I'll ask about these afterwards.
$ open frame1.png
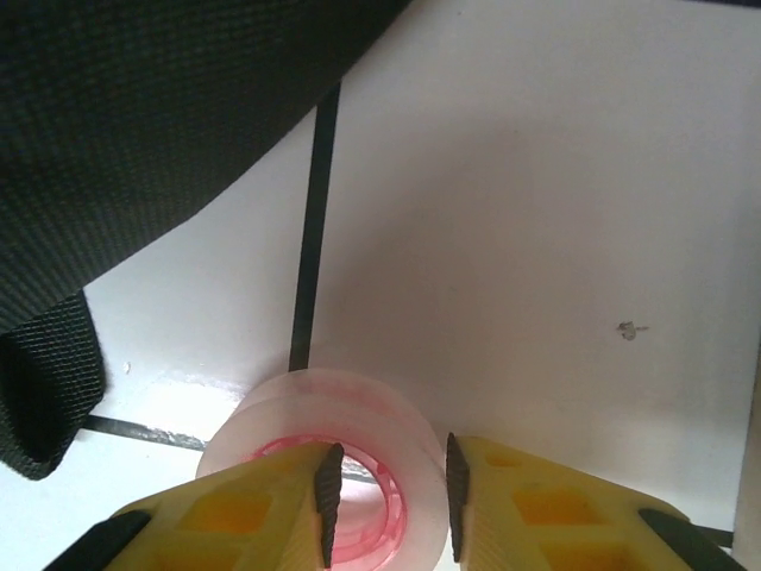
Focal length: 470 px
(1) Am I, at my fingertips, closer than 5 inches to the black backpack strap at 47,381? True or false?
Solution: True
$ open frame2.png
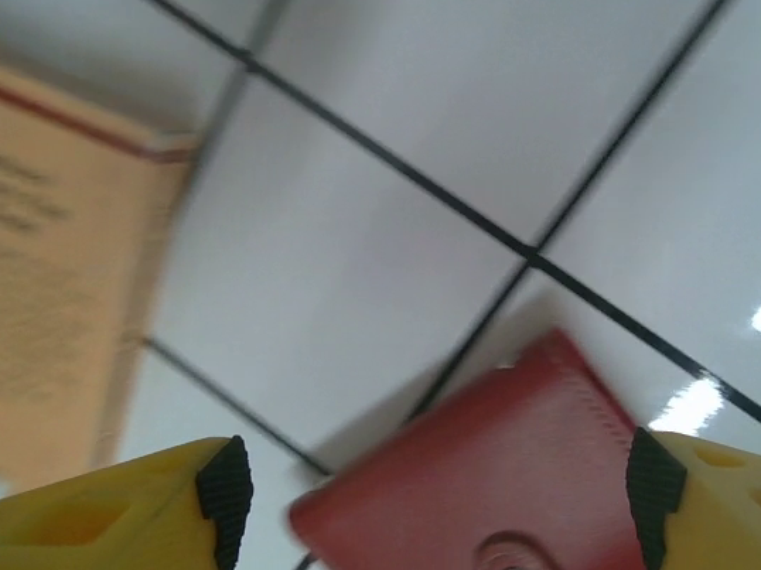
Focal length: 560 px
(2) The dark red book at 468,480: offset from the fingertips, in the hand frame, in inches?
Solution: Right 0.4 inches, down 2.2 inches, forward 1.9 inches
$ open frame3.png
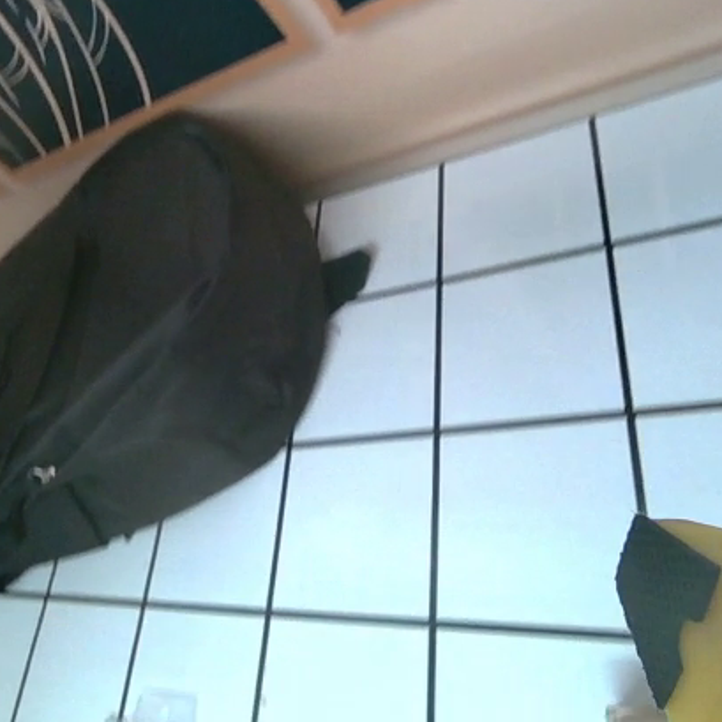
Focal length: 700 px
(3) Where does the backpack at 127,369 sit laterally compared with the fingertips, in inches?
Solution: Left 3.3 inches
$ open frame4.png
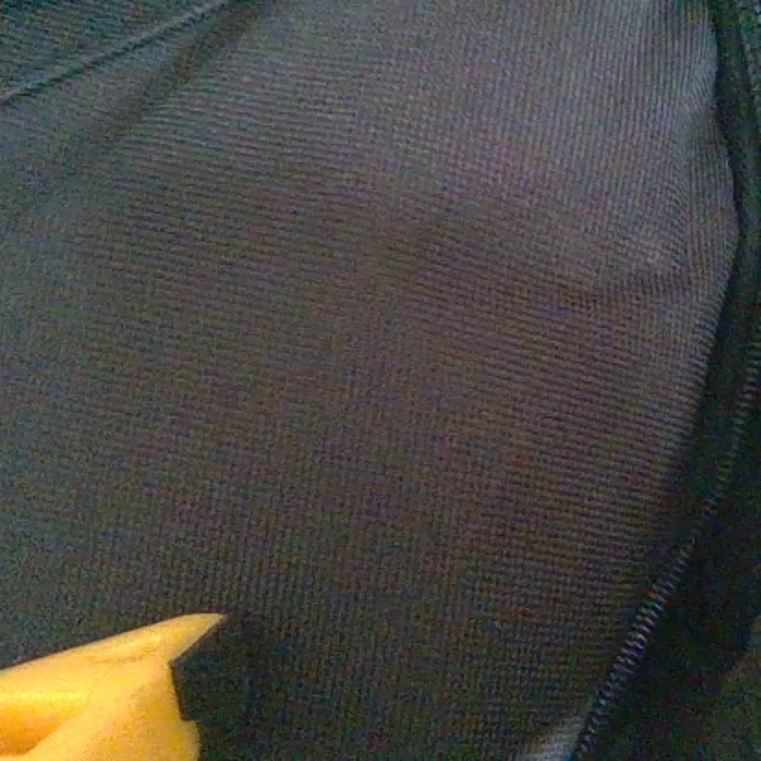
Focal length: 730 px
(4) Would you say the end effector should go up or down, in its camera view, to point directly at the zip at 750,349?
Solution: Up
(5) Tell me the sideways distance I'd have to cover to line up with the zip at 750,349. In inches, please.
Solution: Right 1.6 inches
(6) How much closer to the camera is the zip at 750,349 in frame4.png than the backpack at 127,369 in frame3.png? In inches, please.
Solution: 11.4 inches
